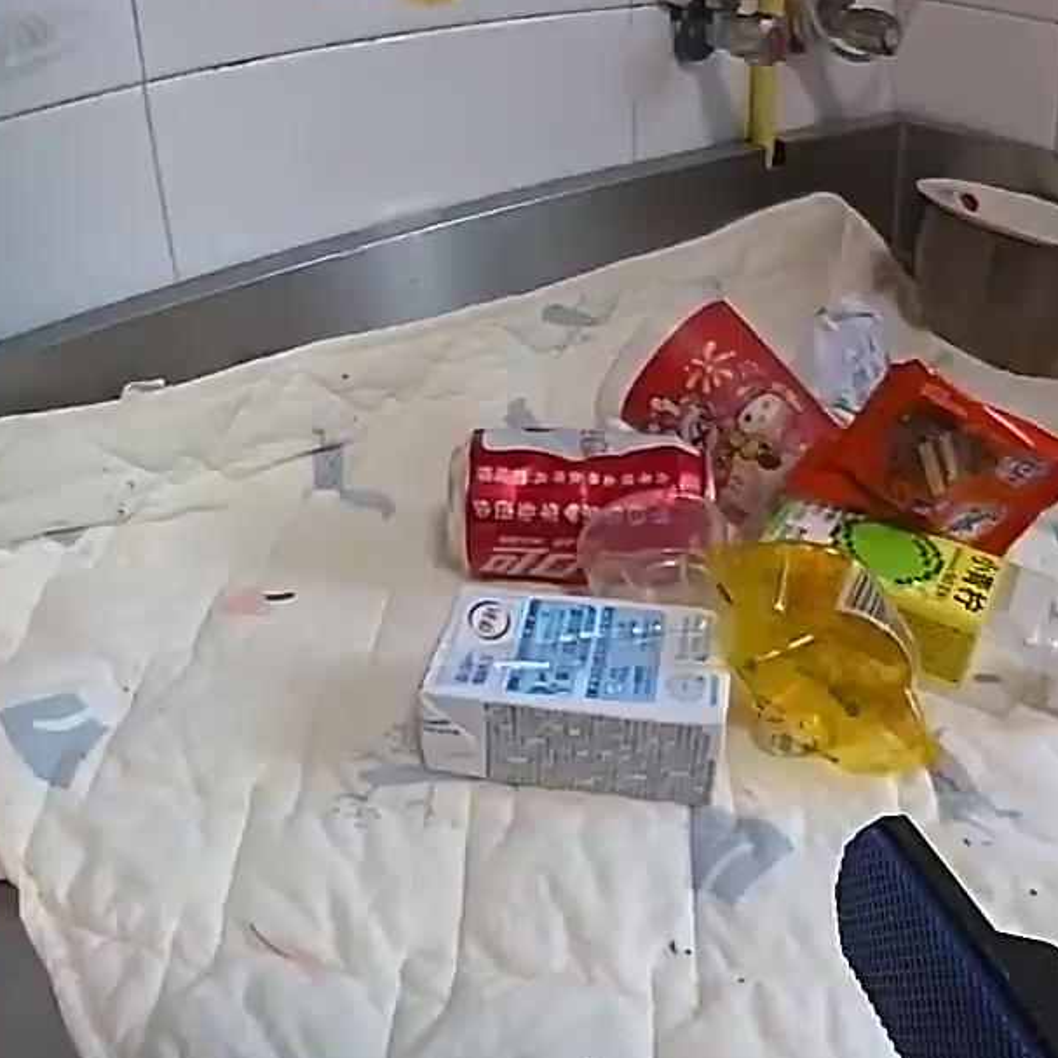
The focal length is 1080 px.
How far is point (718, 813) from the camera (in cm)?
36.1
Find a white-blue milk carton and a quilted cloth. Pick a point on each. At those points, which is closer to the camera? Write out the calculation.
White-blue milk carton: pixel (570, 696), depth ≈ 36.2 cm
Quilted cloth: pixel (483, 1055), depth ≈ 28.8 cm
Comparison: 28.8 < 36.2
Answer: quilted cloth
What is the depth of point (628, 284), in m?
0.675
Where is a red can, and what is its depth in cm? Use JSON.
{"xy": [579, 485], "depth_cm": 45.0}
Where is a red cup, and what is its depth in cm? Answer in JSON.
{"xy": [718, 380], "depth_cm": 46.9}
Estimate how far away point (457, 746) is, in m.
0.379
